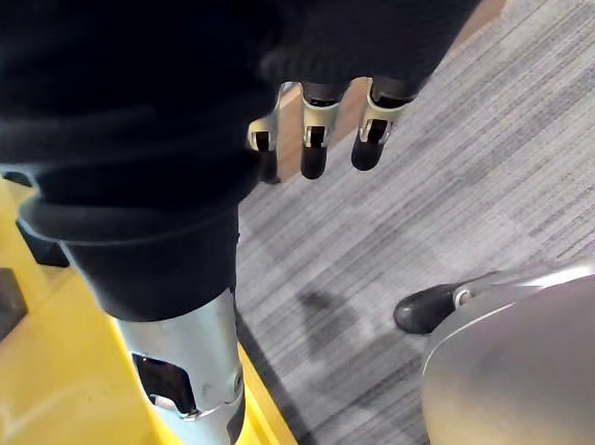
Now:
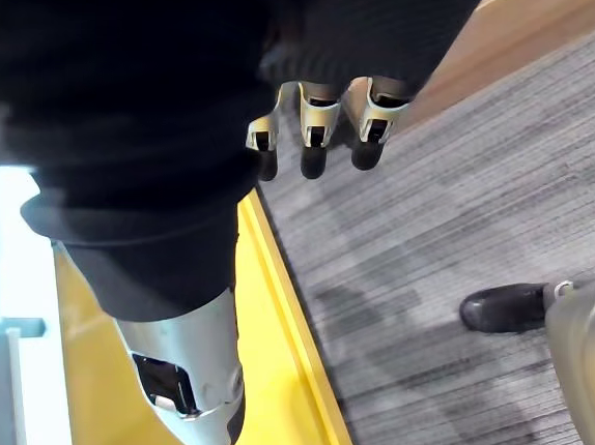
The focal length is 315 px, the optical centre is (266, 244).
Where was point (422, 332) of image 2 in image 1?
[366, 346]
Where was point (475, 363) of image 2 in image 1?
[417, 365]
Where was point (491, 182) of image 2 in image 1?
[394, 196]
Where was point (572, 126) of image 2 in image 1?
[448, 137]
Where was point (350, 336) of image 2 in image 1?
[304, 365]
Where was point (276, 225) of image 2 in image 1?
hidden
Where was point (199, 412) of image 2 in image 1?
on the gripper
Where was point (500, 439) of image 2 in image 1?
hidden
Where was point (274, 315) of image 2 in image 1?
hidden
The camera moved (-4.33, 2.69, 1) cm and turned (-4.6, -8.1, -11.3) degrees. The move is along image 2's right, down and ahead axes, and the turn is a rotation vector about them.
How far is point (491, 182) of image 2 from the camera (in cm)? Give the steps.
Match in image 1: (394, 196)
Lens distortion: small
With the camera's turn undone = (394, 196) rotated by (4.6, 8.1, 11.3) degrees = (462, 198)
Disparity in x = 462 - 491 = -29 px
Pixels from centre = 462 - 266 = 196 px
Depth = (focal length * move right - pixels from centre * move ahead) / disparity = (315 * (-4.33) - 196 * 1) / (-29) = (-1363.95 - 196) / (-29) = -1559.95 / (-29) = 53.8 cm
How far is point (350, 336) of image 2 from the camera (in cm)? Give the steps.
Match in image 1: (304, 365)
Lens distortion: small
With the camera's turn undone = (304, 365) rotated by (4.6, 8.1, 11.3) degrees = (326, 349)
Disparity in x = 326 - 350 = -24 px
Pixels from centre = 326 - 266 = 60 px
Depth = (focal length * move right - pixels from centre * move ahead) / disparity = (315 * (-4.33) - 60 * 1) / (-24) = (-1363.95 - 60) / (-24) = -1423.95 / (-24) = 59.3 cm
